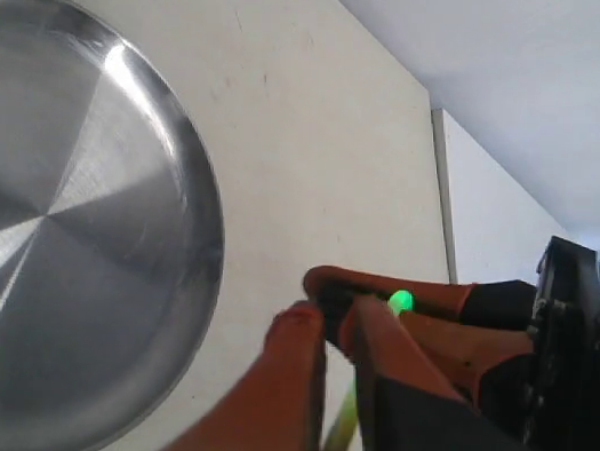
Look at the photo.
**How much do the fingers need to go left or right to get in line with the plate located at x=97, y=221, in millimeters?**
137 millimeters left or so.

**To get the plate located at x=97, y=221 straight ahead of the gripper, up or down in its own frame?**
The gripper should go down.

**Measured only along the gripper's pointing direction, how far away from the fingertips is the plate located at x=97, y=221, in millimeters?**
The plate located at x=97, y=221: 198 millimeters.

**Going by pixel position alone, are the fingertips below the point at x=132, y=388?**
No.

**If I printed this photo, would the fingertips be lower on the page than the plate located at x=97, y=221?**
Yes.

